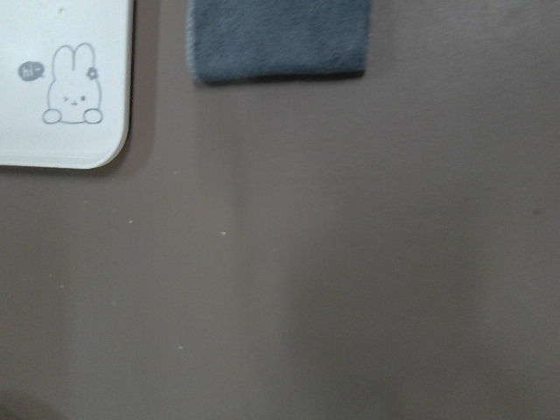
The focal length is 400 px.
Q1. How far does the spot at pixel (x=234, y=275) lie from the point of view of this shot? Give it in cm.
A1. The spot at pixel (x=234, y=275) sits about 29.6 centimeters away.

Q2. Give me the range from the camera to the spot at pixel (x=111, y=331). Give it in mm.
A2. That's 331 millimeters.

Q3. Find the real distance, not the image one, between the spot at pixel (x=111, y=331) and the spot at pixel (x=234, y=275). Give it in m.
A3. I get 0.122 meters.

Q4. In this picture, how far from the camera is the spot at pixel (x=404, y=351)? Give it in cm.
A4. Roughly 26.2 centimeters from the viewpoint.

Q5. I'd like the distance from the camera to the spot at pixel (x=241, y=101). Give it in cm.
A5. About 28.8 centimeters.

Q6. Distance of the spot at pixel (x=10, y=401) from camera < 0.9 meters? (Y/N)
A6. Y

